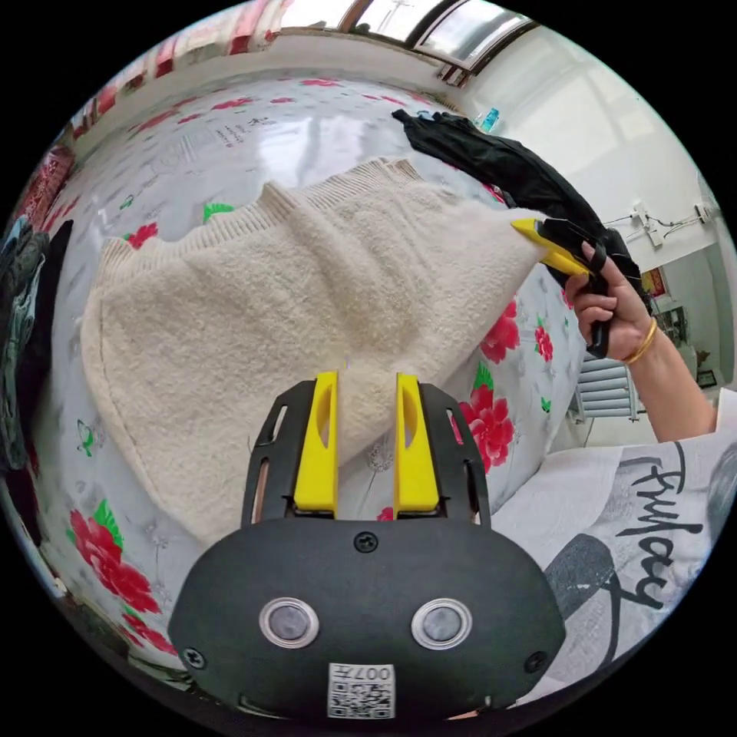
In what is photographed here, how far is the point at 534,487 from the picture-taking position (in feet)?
0.84

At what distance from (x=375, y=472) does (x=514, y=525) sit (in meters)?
0.22

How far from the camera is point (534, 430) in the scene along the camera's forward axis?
1.013 ft

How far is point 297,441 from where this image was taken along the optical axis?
79 millimetres

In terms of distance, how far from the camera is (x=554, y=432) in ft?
1.11

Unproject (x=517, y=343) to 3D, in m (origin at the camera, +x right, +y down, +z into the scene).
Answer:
(0.256, -0.056, 0.325)

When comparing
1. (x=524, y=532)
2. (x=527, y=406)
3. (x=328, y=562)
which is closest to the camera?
(x=328, y=562)

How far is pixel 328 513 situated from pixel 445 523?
0.04 meters

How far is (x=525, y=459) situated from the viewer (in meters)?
0.29

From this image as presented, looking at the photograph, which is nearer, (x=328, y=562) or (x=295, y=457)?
(x=328, y=562)

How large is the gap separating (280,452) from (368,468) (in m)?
0.16

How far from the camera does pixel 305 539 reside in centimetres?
4.6

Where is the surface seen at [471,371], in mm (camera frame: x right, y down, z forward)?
(137, -5, 278)

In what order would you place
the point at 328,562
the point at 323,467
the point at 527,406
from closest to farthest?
1. the point at 328,562
2. the point at 323,467
3. the point at 527,406

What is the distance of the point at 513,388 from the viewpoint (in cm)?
30.3

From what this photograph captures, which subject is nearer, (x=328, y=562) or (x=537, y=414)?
(x=328, y=562)

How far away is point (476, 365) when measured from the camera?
283 mm

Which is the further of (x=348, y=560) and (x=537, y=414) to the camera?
(x=537, y=414)

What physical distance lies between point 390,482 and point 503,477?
0.18m

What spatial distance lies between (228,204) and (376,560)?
38.9 cm

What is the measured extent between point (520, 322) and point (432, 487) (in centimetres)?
40.0

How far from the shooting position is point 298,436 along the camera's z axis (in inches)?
3.20

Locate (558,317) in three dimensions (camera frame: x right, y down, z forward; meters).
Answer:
(0.479, -0.148, 0.417)
